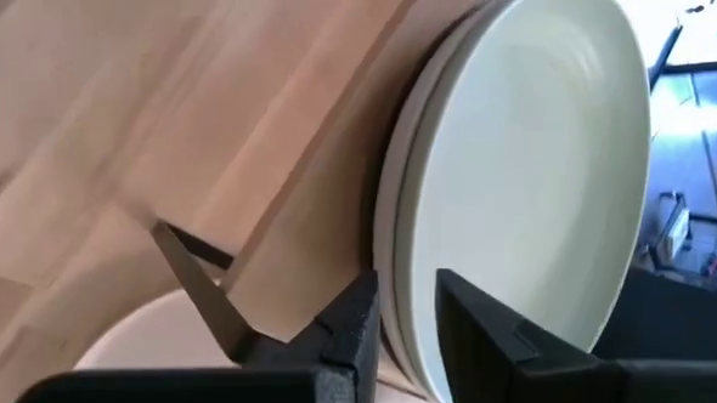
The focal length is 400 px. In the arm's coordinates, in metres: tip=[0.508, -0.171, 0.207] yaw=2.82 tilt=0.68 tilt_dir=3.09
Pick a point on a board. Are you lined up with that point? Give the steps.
Board: at (332, 193)
Going straight down, the gripper lands at: (313, 244)
Gap right in the picture ≈ 0.009 m
Gap up in the picture ≈ 0.019 m
Picture right, in the arm's axes = (cos(yaw), sin(yaw)) = (cos(2.82), sin(2.82)) = (-0.949, 0.316)
Picture up, in the arm's axes = (-sin(yaw), cos(yaw)) = (-0.316, -0.949)
Move = gap right × picture right + gap up × picture up = 0.009 × (-0.949, 0.316) + 0.019 × (-0.316, -0.949) = (-0.015, -0.015) m
Goal = tip + move = (0.508, -0.171) + (-0.015, -0.015) = (0.493, -0.186) m
Length of the move = √((-0.015)² + (-0.015)²) = 0.021 m
Lined up (within 0.02 m)? 0.021 ≥ 0.02, so no
